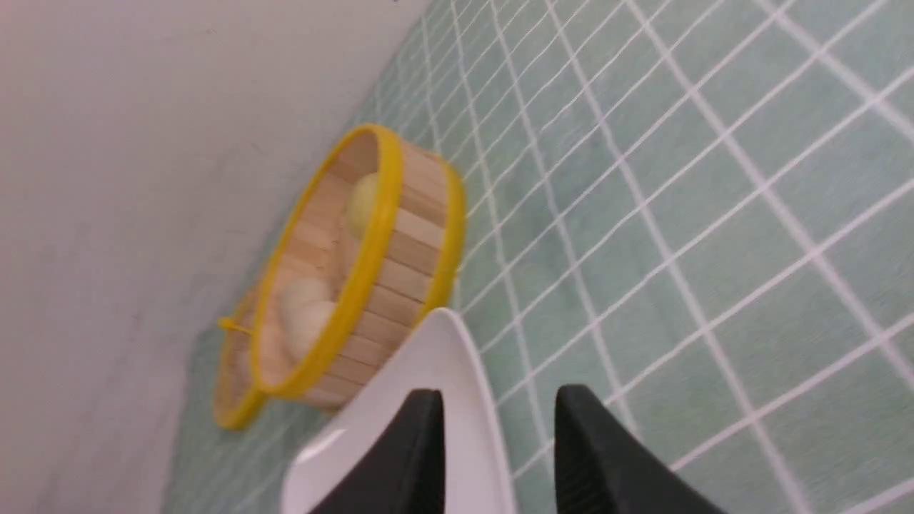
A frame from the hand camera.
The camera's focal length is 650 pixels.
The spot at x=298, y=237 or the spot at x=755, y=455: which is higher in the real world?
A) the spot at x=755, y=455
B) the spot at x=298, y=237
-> B
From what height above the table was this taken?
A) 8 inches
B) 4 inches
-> A
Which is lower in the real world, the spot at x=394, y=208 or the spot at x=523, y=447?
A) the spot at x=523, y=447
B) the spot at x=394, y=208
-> A
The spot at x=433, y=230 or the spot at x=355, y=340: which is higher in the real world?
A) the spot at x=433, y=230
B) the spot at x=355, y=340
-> B
